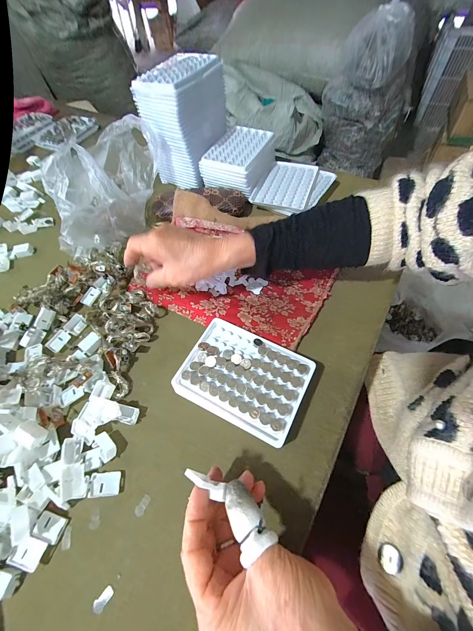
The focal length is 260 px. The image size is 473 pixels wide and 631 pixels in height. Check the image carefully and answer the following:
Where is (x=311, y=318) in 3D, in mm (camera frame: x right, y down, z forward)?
(97, 4, 336)

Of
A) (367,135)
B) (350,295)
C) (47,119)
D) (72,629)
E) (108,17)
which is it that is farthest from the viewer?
(108,17)

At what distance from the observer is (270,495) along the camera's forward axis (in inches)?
9.86

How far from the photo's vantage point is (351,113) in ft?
4.223

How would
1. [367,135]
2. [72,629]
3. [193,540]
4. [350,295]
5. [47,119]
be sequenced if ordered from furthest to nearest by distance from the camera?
[367,135] → [47,119] → [350,295] → [72,629] → [193,540]

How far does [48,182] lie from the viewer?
329 millimetres

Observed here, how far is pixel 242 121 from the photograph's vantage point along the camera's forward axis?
135.9cm

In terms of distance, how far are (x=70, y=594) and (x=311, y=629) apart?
8.07 inches

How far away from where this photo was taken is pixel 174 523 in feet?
0.798

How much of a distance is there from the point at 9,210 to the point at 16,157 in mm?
214

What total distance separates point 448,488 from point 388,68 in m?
1.584

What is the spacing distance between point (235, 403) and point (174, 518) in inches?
4.63

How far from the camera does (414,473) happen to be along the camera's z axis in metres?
0.216

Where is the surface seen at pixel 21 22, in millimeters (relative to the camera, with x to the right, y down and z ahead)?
(-1340, -1820, 1627)

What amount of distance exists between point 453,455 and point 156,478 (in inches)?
10.26

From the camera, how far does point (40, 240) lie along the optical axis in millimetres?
467

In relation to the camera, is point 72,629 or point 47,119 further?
point 47,119

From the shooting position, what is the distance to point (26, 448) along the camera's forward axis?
255 millimetres

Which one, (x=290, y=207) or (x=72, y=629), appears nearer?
(x=72, y=629)

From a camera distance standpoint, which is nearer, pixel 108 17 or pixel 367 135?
pixel 367 135

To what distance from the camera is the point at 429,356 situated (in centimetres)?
38.2

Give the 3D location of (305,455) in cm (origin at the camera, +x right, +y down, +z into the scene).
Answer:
(7.0, 14.2, 26.5)

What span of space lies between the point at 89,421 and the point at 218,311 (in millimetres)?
189
